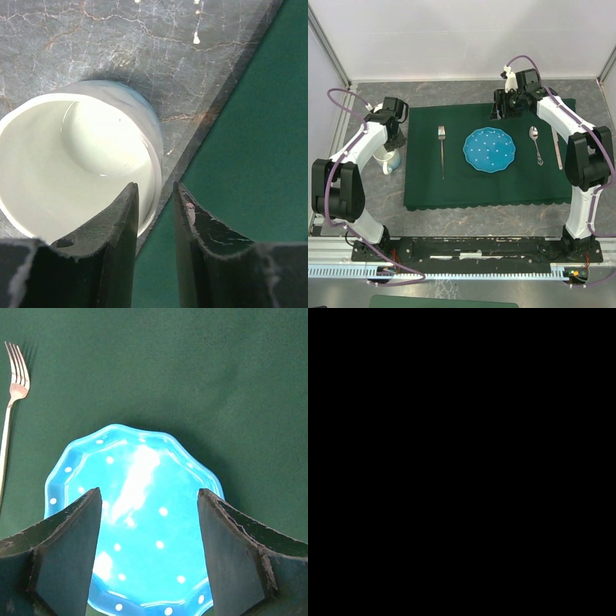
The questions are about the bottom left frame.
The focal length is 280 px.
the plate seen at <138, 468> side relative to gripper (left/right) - left
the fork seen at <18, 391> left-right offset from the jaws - left 15 centimeters
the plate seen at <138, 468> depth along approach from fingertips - 8 centimeters
